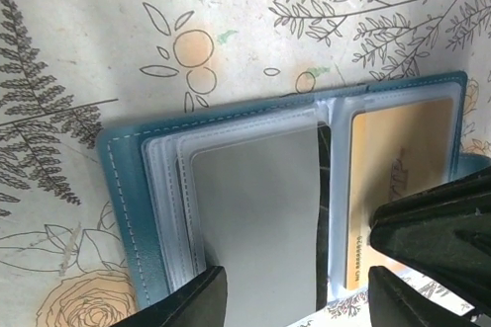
### Which way is the gold card from the fingertips, left or right, and how far? Measure in m.
right by 0.044 m

### Robot, how far forward along the approach axis is the gold card from your fingertips? Measure in m.
approx. 0.061 m

